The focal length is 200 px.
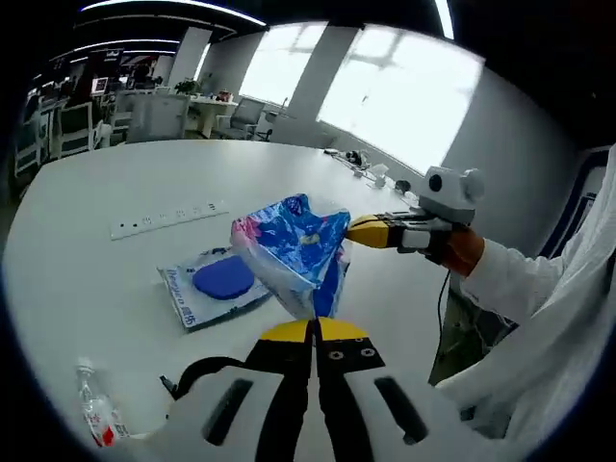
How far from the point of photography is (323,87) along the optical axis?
92.59 inches

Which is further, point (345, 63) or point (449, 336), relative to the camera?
point (345, 63)

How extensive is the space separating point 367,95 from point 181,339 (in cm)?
275.1

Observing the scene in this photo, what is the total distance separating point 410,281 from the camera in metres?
0.509

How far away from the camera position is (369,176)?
135.7 centimetres

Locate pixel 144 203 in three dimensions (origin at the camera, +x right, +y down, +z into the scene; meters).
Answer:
(-0.396, -0.059, 0.350)

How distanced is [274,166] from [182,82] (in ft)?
10.300

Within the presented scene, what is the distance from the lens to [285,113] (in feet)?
9.362

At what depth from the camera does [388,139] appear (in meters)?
2.109

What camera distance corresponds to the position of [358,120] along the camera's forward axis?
226.1cm

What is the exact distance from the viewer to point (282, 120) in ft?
5.384

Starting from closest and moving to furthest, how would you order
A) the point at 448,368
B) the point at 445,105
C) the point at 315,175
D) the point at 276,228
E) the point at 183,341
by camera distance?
the point at 276,228 → the point at 183,341 → the point at 315,175 → the point at 448,368 → the point at 445,105

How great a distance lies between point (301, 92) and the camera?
258.2 cm

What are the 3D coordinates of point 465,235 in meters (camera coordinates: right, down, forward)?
(0.202, 0.009, 0.217)

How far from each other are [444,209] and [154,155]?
842 mm

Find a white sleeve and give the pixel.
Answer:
(538, 289)

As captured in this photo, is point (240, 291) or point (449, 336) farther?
point (449, 336)

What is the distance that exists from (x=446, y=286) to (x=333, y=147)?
2.350 metres
